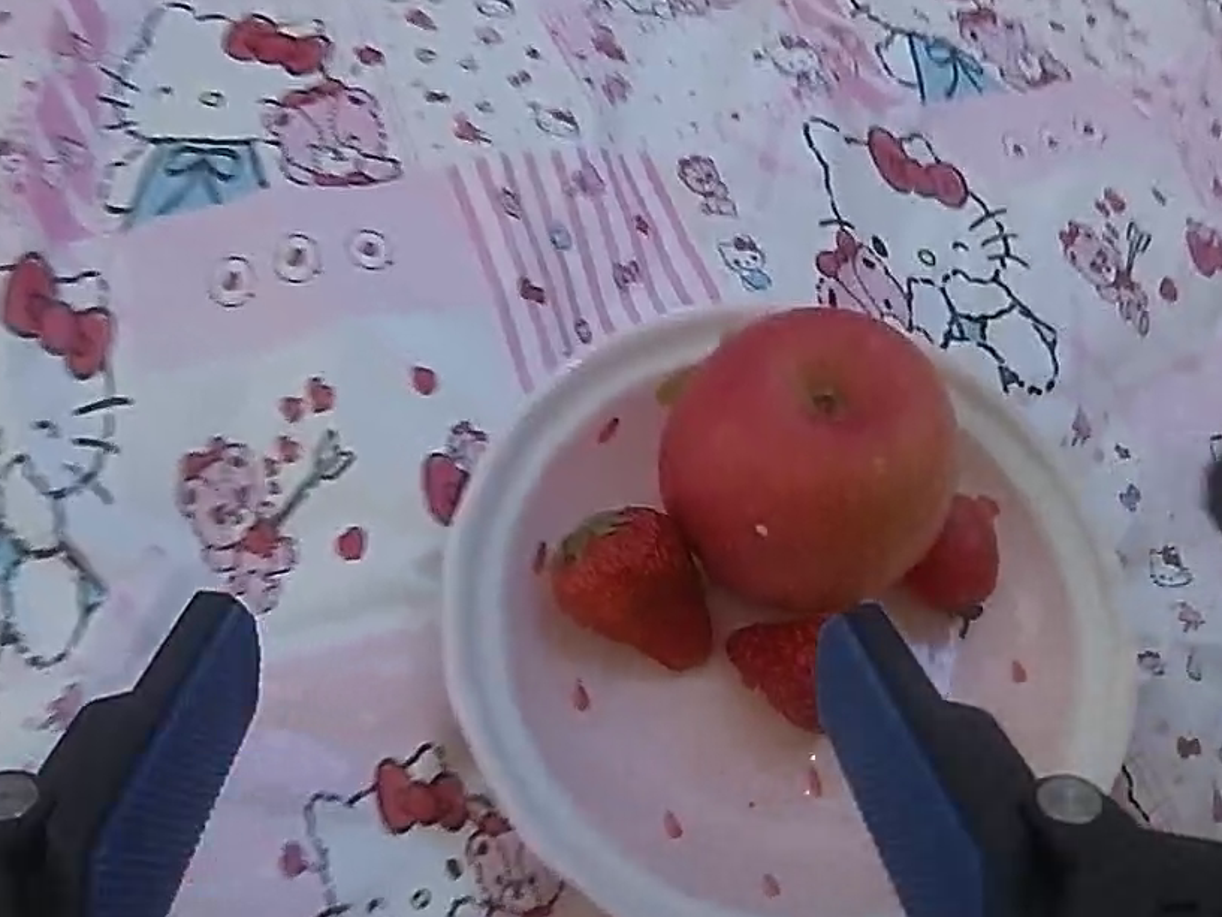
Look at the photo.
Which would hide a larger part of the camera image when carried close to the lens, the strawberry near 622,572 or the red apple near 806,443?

the red apple

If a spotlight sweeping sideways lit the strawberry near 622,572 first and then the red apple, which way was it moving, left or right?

right

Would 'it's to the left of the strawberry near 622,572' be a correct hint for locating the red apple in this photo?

no

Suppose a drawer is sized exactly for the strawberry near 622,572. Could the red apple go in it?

no

